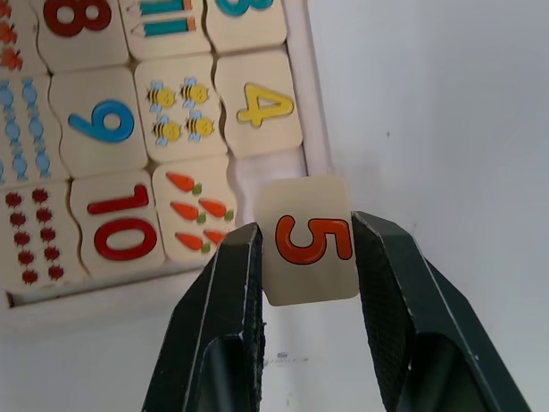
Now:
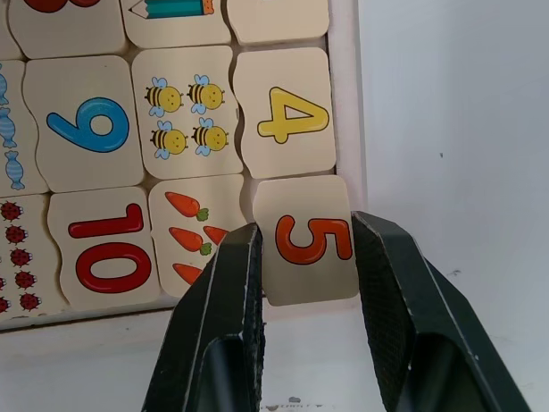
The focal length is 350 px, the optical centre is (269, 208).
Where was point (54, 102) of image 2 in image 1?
[74, 106]
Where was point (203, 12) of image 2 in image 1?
[187, 29]
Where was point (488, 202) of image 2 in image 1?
[433, 167]
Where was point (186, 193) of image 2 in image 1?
[182, 172]
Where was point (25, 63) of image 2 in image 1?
[51, 76]
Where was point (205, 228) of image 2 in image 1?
[200, 200]
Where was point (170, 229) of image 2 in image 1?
[171, 203]
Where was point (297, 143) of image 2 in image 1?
[270, 126]
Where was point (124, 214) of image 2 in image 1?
[132, 193]
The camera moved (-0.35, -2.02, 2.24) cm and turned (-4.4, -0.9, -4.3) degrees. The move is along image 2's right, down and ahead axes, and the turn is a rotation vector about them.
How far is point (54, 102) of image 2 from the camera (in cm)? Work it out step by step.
In image 1: (74, 106)
Lens distortion: small
Corrected for the turn = (74, 106) rotated by (4.4, 0.9, 4.3) degrees = (85, 63)
Shift in y = 63 - 102 = -39 px
Pixels from centre = 63 - 208 = -145 px
Depth = (focal length * move down - pixels from centre * move ahead) / shift = (350 * (-2.02) - (-145) * 2.24) / (-39) = (-707 - (-324.8)) / (-39) = -382.2 / (-39) = 9.8 cm
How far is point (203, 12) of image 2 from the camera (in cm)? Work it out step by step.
In image 1: (187, 29)
Lens distortion: small
Corrected for the turn = (187, 29) rotated by (4.4, 0.9, 4.3) degrees = (204, -11)
Shift in y = -11 - 12 = -23 px
Pixels from centre = -11 - 208 = -219 px
Depth = (focal length * move down - pixels from centre * move ahead) / shift = (350 * (-2.02) - (-219) * 2.24) / (-23) = (-707 - (-490.56)) / (-23) = -216.44 / (-23) = 9.4 cm
